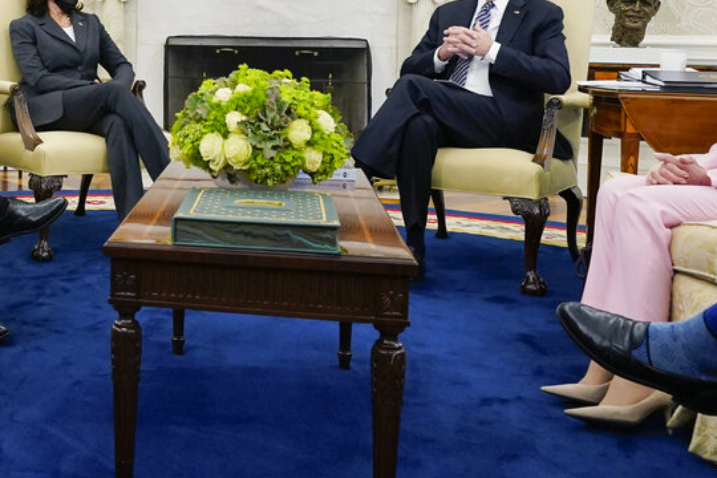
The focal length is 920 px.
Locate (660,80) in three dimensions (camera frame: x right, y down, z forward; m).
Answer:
(0.97, -0.52, 3.13)

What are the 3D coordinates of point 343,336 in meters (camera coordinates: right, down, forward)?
(-0.04, 0.26, 2.52)

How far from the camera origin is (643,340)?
1.81 meters

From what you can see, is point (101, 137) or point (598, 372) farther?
point (101, 137)

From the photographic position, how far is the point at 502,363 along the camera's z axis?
266cm

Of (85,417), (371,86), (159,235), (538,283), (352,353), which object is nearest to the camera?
(159,235)

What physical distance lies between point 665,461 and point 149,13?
190 inches

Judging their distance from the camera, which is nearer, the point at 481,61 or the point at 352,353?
the point at 352,353

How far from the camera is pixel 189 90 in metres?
6.09

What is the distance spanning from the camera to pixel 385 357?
157 cm

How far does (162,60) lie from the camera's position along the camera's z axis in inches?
239

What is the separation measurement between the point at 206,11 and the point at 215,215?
467 cm

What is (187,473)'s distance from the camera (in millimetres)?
1863

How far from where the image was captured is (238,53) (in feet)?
20.1

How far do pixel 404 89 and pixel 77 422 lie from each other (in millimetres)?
1912

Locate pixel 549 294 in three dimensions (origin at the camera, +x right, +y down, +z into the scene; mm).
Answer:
(667, 194, 3403)

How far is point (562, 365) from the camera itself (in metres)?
2.65

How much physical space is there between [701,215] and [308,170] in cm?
94

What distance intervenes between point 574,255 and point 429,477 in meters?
2.14

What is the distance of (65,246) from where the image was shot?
3817 mm

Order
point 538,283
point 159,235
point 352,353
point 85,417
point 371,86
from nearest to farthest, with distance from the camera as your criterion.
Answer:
1. point 159,235
2. point 85,417
3. point 352,353
4. point 538,283
5. point 371,86

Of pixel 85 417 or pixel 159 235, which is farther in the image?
pixel 85 417

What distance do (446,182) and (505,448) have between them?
1564 millimetres
